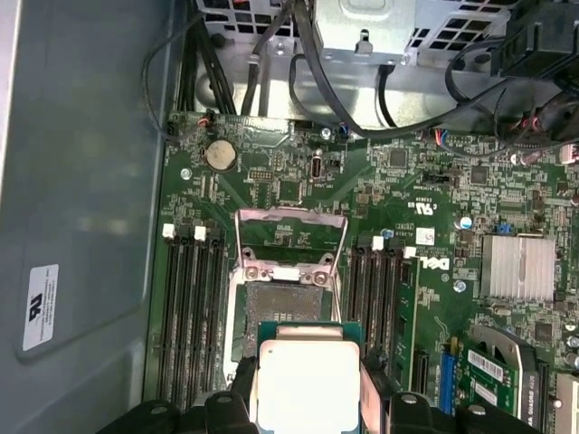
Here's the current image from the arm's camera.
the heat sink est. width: 1.8 inches
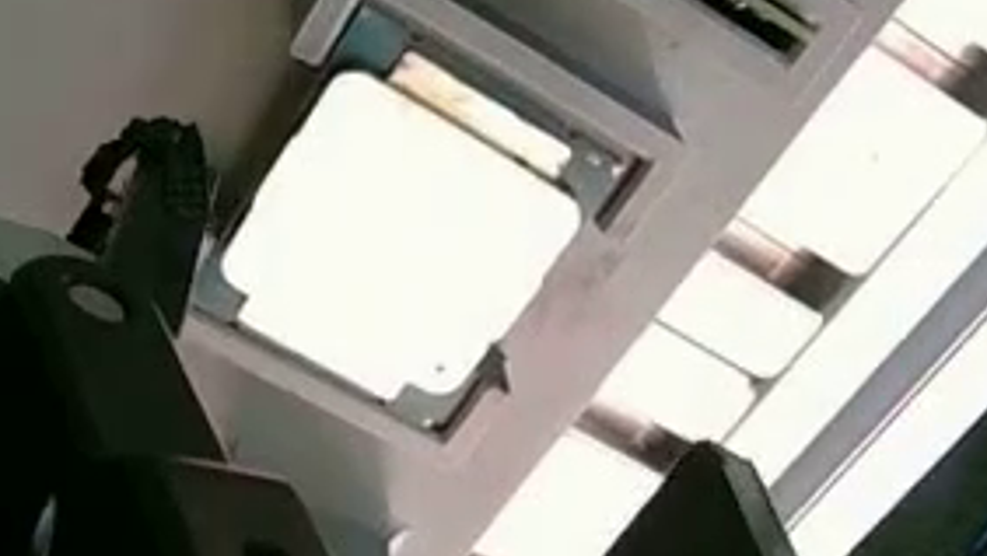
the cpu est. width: 1.7 inches
